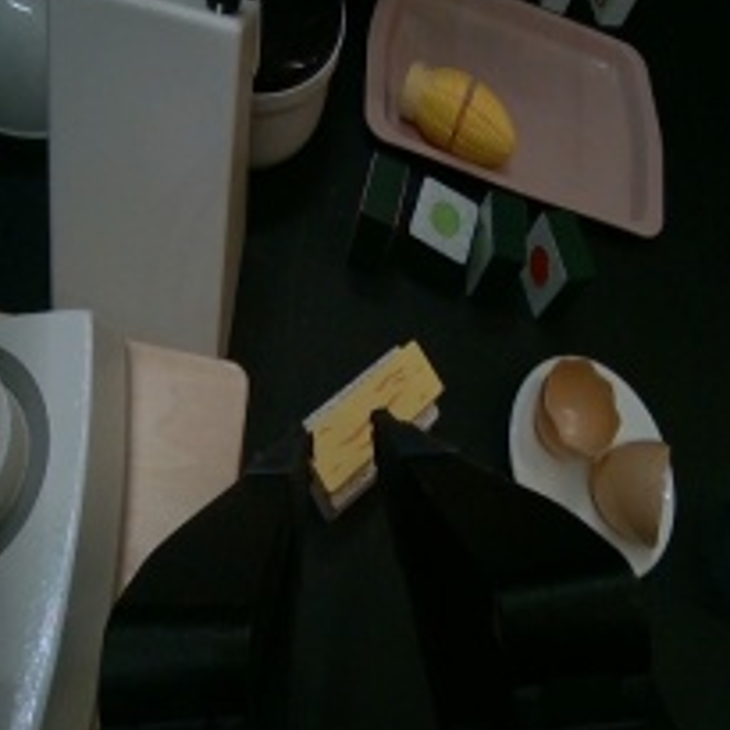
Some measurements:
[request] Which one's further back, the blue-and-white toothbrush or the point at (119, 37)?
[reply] I don't see the blue-and-white toothbrush anywhere in the frame.
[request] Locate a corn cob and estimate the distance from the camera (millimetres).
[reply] (457, 115), 342 mm
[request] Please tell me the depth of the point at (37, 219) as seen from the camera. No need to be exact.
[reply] I'd say 294 mm.
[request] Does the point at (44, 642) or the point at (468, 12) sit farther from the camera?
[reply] The more distant is the point at (468, 12).
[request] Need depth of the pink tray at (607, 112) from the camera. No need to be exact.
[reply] The pink tray at (607, 112) sits about 424 mm away.
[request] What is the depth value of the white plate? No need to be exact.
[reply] Roughly 301 mm.
